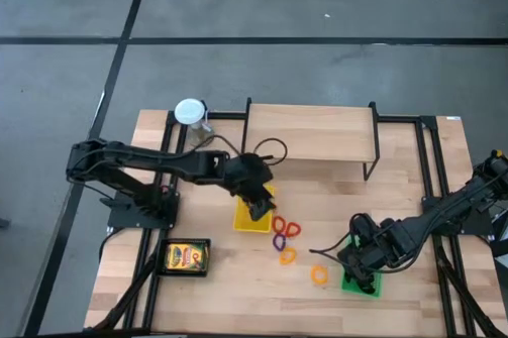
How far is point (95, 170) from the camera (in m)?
0.68
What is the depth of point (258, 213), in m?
0.80
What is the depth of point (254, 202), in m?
0.82
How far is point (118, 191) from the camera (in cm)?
82.4
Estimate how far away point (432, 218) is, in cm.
66.4
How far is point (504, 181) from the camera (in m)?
0.67
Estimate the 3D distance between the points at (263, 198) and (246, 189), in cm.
5.1
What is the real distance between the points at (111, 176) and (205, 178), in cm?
23.9
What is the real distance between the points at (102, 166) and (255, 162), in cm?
32.5
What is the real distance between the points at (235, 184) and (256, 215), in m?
0.09
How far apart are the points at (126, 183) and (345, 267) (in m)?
0.60
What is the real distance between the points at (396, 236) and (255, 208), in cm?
34.3
